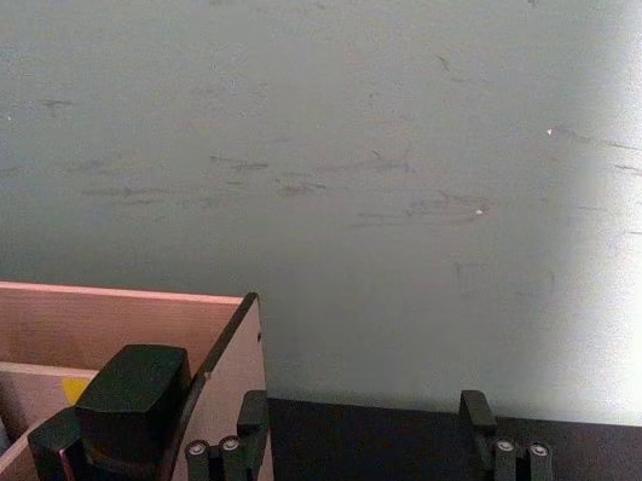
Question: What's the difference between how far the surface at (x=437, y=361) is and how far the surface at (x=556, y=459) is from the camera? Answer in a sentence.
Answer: The front-to-back separation from the surface at (x=556, y=459) back to the surface at (x=437, y=361) is 1.9in.

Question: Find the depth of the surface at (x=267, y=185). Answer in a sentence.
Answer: In this image, the depth of the surface at (x=267, y=185) is roughly 12.6in.

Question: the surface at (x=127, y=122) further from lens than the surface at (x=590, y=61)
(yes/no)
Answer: yes

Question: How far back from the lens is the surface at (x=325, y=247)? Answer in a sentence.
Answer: From the look of it, the surface at (x=325, y=247) is 13.0in from the camera.

